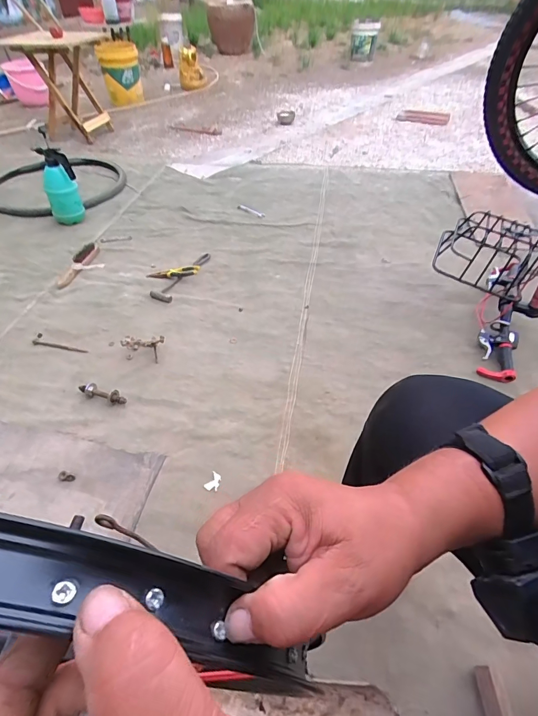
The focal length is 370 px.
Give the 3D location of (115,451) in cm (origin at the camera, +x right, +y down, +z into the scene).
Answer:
(-34.8, 21.2, 83.8)

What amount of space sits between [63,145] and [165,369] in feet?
6.872

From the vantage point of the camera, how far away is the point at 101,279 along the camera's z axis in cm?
128.3

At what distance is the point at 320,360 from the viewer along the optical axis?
101.1 centimetres

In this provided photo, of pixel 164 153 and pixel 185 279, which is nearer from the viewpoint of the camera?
pixel 185 279

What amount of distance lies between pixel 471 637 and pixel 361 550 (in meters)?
0.621

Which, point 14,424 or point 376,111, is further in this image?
point 376,111

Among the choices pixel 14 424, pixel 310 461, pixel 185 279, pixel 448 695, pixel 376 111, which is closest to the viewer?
pixel 448 695

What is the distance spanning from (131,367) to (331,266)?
2.532ft

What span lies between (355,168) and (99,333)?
4.865 ft

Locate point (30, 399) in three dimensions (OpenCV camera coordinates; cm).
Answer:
(-60.4, 10.4, 93.7)

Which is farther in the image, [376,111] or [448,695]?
[376,111]

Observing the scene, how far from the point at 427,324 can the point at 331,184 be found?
96.3cm

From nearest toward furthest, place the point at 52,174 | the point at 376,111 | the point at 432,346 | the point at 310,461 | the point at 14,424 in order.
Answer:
the point at 310,461 → the point at 14,424 → the point at 432,346 → the point at 52,174 → the point at 376,111

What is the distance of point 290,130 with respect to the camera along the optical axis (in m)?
2.311

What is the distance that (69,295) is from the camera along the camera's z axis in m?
1.221

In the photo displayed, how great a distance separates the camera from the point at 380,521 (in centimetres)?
18.9

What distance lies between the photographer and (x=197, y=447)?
83.8 centimetres

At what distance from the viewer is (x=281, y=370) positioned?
0.997 meters

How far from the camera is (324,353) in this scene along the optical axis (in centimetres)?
103.2

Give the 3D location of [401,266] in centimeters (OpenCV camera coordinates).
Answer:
(45.9, -31.6, 128.0)

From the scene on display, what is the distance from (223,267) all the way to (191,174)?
94.6cm

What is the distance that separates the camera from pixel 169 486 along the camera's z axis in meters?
0.773
